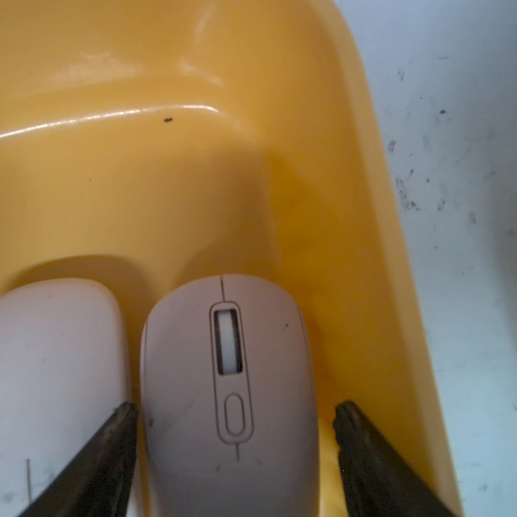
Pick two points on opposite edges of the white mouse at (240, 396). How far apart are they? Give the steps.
Physical size ≈ 5.3 cm
Edge pixels: (142, 399), (314, 394)
Apparent size = sqrt((314 - 142)^2 + (399 - 394)^2) = 172 px
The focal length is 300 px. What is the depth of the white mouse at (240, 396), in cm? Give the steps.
Depth = focal length * physical size / apparent size = 300 * 5.3 / 172 = 9.2 cm
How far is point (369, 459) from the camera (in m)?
0.072
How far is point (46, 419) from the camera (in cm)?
9.3
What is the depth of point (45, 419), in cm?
9.3
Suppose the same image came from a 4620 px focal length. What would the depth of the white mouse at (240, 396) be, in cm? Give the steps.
Depth = focal length * physical size / apparent size = 4620 * 5.3 / 172 = 142.4 cm
